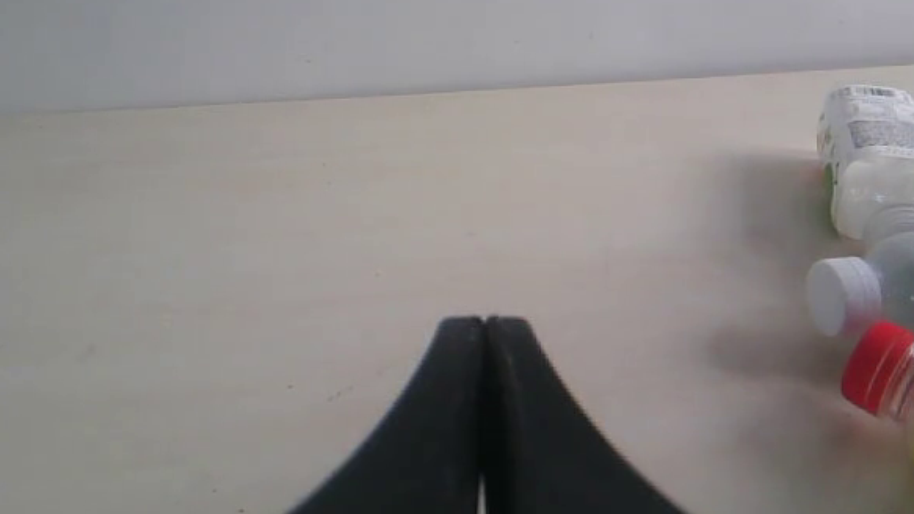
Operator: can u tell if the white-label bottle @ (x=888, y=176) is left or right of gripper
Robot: right
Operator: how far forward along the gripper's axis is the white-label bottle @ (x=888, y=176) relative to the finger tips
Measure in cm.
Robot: around 33.4 centimetres
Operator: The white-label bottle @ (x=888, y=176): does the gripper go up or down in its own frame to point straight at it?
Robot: down
